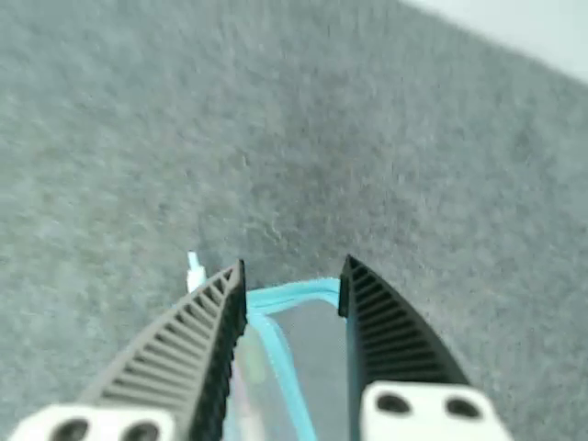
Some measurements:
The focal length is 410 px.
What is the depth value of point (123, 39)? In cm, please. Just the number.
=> 27.7
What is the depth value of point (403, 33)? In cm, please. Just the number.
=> 32.4
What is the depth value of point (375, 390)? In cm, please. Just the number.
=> 7.6
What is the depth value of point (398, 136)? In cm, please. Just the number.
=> 32.0
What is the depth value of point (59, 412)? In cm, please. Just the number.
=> 7.2
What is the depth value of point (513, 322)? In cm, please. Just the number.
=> 33.5
